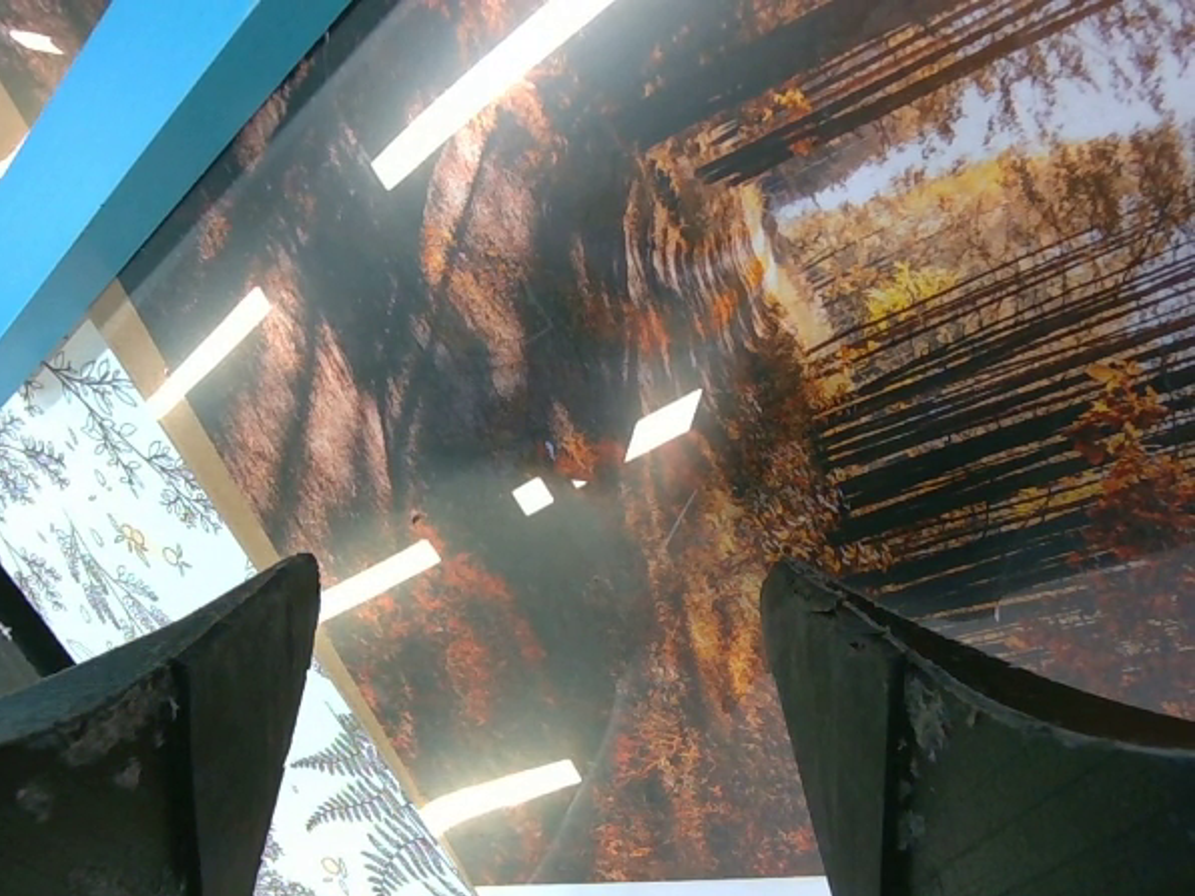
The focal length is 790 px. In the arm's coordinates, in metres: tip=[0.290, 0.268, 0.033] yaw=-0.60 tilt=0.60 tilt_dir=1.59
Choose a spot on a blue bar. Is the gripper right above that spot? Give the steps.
Blue bar: at (167, 79)
Going straight down, the gripper lands at: (572, 533)
Gap right in the picture ≈ -0.069 m
Gap up in the picture ≈ 0.087 m
Picture right, in the arm's axes = (cos(yaw), sin(yaw)) = (cos(-0.60), sin(-0.60)) = (0.825, -0.565)
Picture up, in the arm's axes = (-sin(yaw), cos(yaw)) = (0.565, 0.825)
Move = gap right × picture right + gap up × picture up = -0.069 × (0.825, -0.565) + 0.087 × (0.565, 0.825) = (-0.008, 0.111) m
New position = tip + move = (0.290, 0.268) + (-0.008, 0.111) = (0.282, 0.379) m
Distance to move = √((-0.008)² + 0.111²) = 0.111 m
Lined up (within 0.02 m)? 0.111 ≥ 0.02, so no
